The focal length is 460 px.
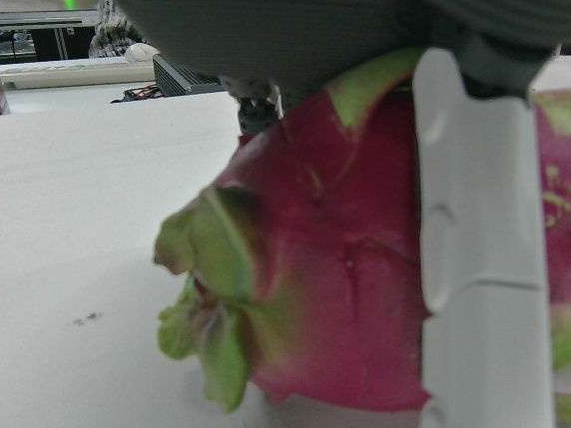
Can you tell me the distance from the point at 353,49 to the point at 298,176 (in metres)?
0.025

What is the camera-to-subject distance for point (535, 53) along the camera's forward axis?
68 millimetres

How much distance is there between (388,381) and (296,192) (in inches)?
1.77

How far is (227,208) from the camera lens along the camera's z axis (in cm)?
8.9

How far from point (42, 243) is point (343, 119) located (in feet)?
0.687

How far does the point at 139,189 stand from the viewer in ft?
0.953

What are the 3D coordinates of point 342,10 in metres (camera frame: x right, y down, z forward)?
(0.010, -0.034, 0.076)

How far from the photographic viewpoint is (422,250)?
77 mm

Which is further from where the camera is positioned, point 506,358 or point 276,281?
point 276,281

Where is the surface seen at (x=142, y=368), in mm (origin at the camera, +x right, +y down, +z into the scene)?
(-51, 56, 168)

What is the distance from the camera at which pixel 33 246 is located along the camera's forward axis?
0.238 m

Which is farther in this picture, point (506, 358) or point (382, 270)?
point (382, 270)

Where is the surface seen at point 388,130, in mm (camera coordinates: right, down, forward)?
(19, -16, 85)

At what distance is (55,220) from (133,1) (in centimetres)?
21.0

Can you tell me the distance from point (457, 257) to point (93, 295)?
0.579ft

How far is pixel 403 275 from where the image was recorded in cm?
8.7

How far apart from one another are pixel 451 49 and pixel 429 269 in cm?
3.5

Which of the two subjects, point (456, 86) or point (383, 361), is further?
point (383, 361)

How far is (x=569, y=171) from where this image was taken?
0.087 meters

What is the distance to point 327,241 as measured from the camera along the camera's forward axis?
0.286 feet

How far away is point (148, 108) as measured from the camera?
431mm
